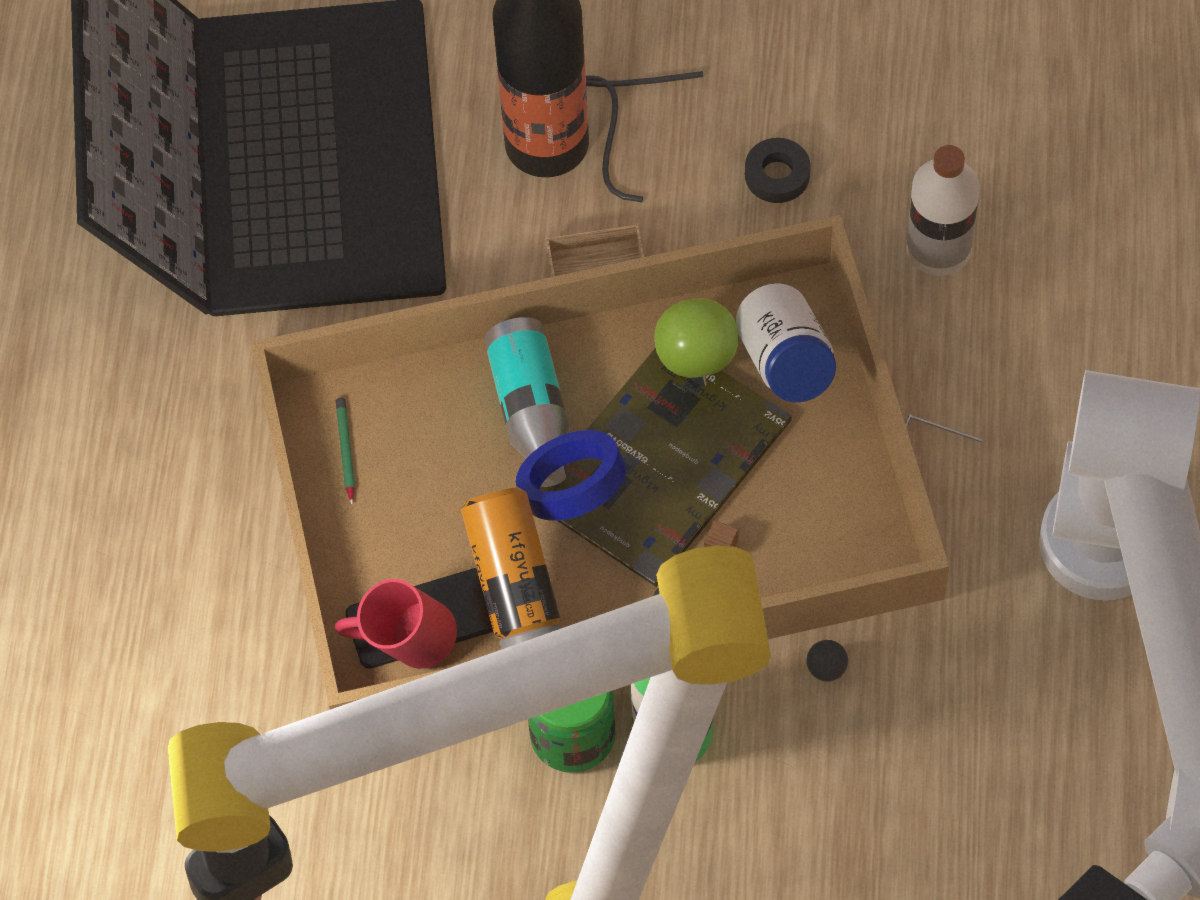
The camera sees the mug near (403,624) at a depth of 11 feet.
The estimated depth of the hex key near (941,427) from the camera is 11 feet.
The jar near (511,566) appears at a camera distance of 11 feet.
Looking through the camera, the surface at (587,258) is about 12 feet away.
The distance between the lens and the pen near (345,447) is 11 feet.
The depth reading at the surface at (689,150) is 12 feet.
